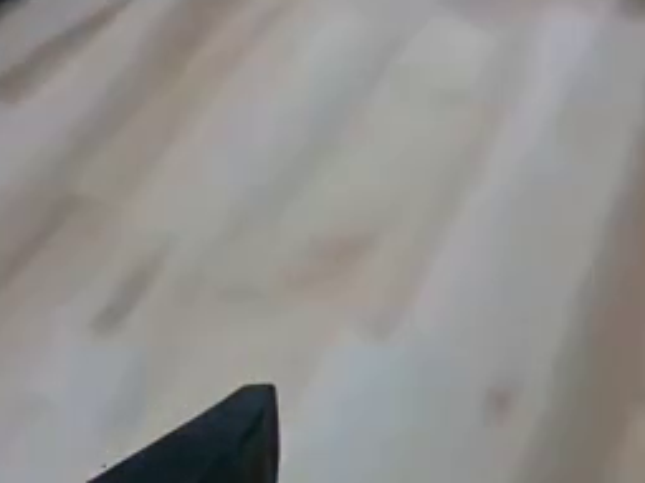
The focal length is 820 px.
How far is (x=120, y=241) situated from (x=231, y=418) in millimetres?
276

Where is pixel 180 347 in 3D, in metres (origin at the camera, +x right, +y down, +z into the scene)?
(-0.056, 0.043, 0.334)

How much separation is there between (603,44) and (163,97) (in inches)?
10.16

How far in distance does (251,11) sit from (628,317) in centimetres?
25.5

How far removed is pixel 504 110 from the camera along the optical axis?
0.437m

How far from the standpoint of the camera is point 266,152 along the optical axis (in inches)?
15.67

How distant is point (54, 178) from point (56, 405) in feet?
0.359

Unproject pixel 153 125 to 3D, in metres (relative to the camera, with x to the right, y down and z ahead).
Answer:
(-0.079, -0.054, 0.399)

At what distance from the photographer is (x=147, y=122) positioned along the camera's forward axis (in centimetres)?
40.0

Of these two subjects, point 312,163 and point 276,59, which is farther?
point 276,59

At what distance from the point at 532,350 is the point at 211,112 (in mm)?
191

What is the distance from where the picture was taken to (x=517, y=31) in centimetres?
47.6

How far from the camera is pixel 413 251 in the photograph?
0.376 metres

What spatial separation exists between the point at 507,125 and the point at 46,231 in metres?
0.233

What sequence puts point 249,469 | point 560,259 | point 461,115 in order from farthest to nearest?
point 461,115 > point 560,259 > point 249,469

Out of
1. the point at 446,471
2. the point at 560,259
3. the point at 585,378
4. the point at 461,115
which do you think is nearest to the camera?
the point at 446,471

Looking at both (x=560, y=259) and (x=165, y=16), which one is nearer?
(x=560, y=259)

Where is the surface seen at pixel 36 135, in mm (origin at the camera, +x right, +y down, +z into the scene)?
(-128, -48, 386)

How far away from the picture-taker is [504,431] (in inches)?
12.96

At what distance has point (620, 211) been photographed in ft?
1.332

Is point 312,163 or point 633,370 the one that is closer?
point 633,370

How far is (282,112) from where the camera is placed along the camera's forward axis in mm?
415

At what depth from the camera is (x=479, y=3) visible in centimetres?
48.5
